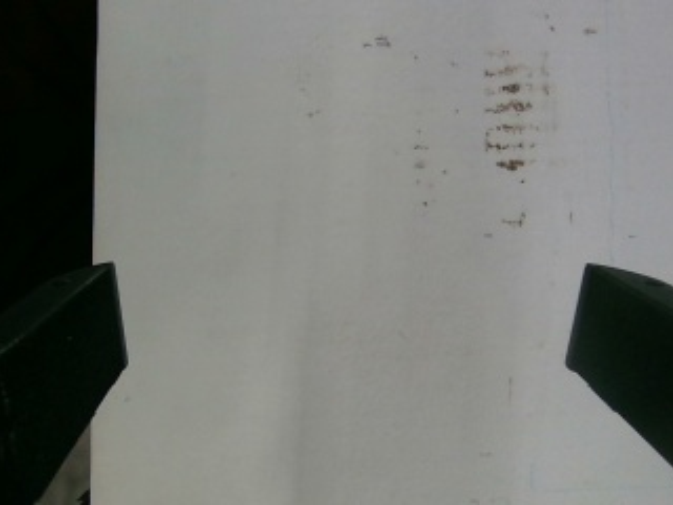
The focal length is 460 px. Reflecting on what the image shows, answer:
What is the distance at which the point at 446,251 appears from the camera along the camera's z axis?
0.27 meters

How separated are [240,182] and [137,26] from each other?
105mm

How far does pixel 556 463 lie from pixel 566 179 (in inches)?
6.49

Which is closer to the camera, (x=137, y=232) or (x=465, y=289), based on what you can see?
(x=137, y=232)

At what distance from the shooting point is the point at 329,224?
0.26 meters

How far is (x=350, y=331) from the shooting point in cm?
25.9

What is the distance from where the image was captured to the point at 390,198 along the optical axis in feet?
0.86

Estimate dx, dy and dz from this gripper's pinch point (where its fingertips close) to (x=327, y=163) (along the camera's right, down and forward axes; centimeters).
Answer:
(-0.6, -5.9, 14.7)

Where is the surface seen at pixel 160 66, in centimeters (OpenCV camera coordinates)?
(-9.9, -10.5, 24.9)

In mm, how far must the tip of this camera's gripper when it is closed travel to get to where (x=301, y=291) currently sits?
145

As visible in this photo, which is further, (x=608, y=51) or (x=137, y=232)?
(x=608, y=51)

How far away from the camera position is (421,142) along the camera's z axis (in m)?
0.27

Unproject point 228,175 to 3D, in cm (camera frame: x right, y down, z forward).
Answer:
(-6.1, -4.3, 25.2)

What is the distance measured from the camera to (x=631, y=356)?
0.08 metres

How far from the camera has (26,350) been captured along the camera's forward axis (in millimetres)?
61

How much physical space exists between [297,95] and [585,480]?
10.91 inches

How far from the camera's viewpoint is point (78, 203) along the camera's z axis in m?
0.28

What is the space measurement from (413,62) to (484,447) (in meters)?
0.23

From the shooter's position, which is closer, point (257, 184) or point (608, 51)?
point (257, 184)

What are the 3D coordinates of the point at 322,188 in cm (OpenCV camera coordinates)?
(-0.8, -3.6, 25.9)

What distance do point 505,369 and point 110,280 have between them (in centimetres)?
24.0

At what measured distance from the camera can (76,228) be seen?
0.28 m

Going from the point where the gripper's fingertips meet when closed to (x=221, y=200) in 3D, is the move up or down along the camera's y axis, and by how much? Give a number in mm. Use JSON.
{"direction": "up", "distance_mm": 37}

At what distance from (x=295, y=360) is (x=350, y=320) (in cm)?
3.8

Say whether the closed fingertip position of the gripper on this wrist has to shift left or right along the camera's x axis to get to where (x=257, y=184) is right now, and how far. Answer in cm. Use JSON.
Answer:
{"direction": "left", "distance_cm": 4.5}
